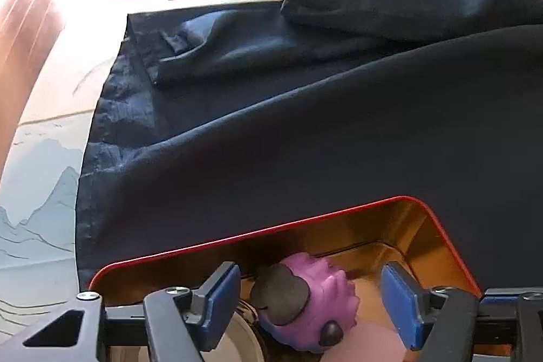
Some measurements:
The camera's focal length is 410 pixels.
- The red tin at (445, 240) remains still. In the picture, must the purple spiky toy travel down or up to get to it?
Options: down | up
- up
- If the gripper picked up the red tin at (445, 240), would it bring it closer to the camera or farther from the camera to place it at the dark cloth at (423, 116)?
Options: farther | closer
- farther
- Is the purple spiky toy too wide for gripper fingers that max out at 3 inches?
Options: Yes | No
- No
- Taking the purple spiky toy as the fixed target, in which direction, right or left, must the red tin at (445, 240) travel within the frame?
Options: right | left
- left
